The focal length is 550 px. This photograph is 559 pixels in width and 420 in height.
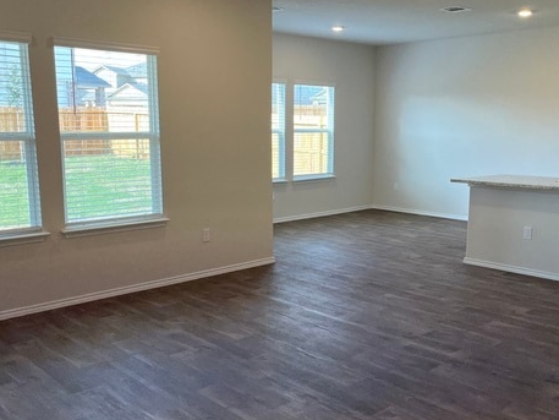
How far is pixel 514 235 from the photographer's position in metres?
5.34

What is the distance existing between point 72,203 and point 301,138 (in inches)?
173

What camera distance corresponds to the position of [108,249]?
456 cm

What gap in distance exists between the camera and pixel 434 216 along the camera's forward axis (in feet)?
28.0

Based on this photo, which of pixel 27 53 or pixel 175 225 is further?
pixel 175 225

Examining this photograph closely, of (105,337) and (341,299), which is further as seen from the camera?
(341,299)

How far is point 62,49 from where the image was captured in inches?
164

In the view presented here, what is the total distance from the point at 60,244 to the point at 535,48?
625 cm

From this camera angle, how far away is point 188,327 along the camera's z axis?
3.91 meters

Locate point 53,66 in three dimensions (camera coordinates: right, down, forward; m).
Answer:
(-1.67, -1.06, 4.12)

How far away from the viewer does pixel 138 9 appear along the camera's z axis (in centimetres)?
449

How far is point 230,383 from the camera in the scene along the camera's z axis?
3.04 m

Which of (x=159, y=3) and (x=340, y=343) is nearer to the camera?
(x=340, y=343)

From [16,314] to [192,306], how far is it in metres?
1.28

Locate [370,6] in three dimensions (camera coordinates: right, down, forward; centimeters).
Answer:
(96, -214, 578)

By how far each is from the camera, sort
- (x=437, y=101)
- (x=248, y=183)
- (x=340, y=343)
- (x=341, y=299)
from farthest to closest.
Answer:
1. (x=437, y=101)
2. (x=248, y=183)
3. (x=341, y=299)
4. (x=340, y=343)

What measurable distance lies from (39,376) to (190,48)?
2929mm

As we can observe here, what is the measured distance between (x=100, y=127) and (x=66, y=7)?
35.9 inches

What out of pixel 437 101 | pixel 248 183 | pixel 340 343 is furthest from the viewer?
pixel 437 101

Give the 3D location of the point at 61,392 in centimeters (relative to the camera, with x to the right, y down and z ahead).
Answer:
(-116, 98, 298)

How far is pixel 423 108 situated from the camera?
28.0 ft

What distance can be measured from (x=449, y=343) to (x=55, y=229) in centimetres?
299

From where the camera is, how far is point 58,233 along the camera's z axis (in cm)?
426
